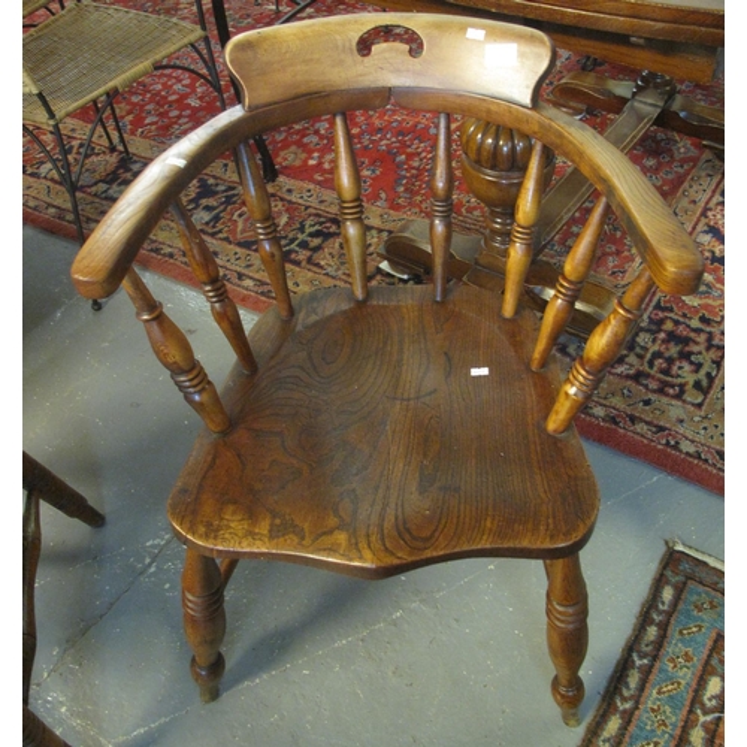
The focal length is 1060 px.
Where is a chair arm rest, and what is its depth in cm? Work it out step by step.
Pixel: (151, 203)
Edges: (76, 289), (238, 106)
Apparent size = sqrt((238 - 76)**2 + (289 - 106)**2) = 244 px
Physical size ~ 24.7 cm
Distance = focal length * physical size / apparent size = 1060 * 24.7 / 244 = 107.3 cm
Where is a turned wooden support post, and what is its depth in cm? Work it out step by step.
Pixel: (350, 206)
Edges: (339, 114), (360, 299)
Apparent size = sqrt((360 - 339)**2 + (299 - 114)**2) = 186 px
Physical size ~ 23.2 cm
Distance = focal length * physical size / apparent size = 1060 * 23.2 / 186 = 132.2 cm
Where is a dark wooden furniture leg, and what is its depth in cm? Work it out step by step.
Pixel: (566, 632)
Edges: (565, 559), (569, 725)
Apparent size = sqrt((569 - 565)**2 + (725 - 559)**2) = 166 px
Physical size ~ 19.9 cm
Distance = focal length * physical size / apparent size = 1060 * 19.9 / 166 = 127.1 cm
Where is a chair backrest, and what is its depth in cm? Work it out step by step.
Pixel: (423, 85)
Edges: (141, 180), (656, 193)
Apparent size = sqrt((656 - 141)**2 + (193 - 180)**2) = 515 px
Physical size ~ 58.8 cm
Distance = focal length * physical size / apparent size = 1060 * 58.8 / 515 = 121.0 cm
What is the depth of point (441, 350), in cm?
131.4
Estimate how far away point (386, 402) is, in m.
1.258
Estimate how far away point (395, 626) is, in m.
1.482
